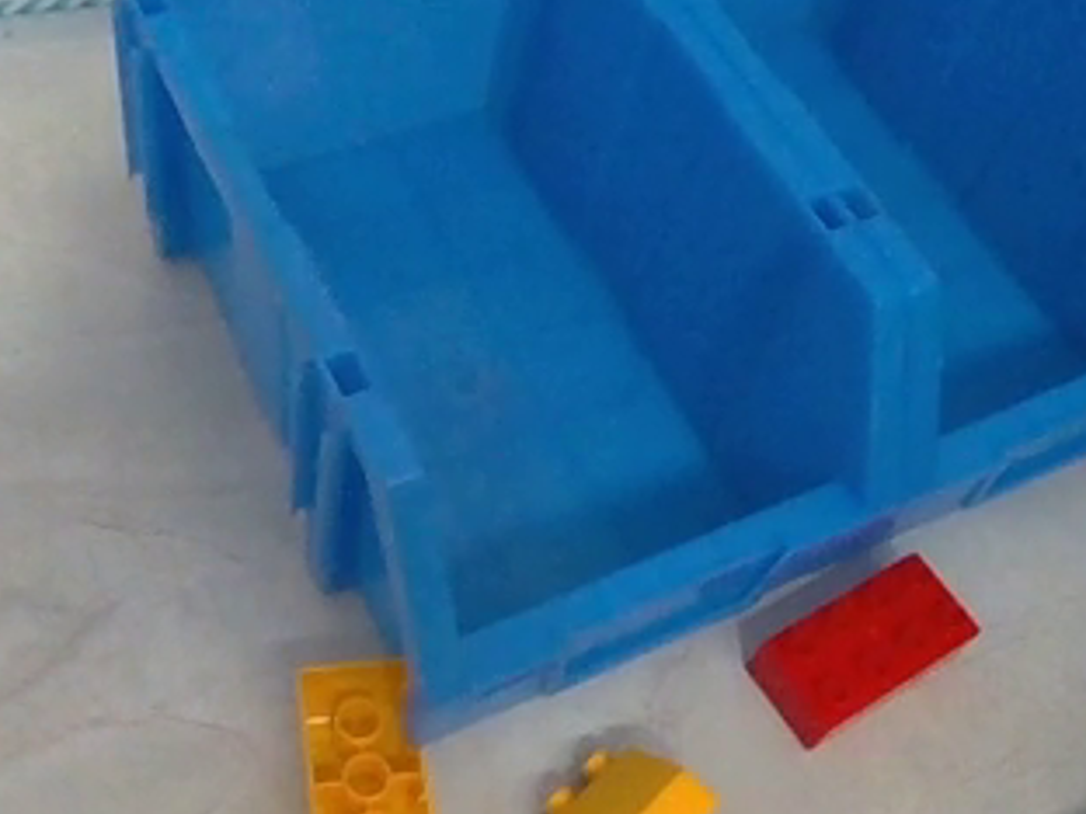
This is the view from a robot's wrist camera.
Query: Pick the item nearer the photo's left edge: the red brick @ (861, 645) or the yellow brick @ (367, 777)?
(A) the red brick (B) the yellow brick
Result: (B) the yellow brick
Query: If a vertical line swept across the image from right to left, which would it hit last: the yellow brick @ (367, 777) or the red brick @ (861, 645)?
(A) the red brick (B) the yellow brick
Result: (B) the yellow brick
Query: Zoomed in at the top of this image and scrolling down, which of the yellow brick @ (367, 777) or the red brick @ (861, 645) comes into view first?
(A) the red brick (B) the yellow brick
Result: (A) the red brick
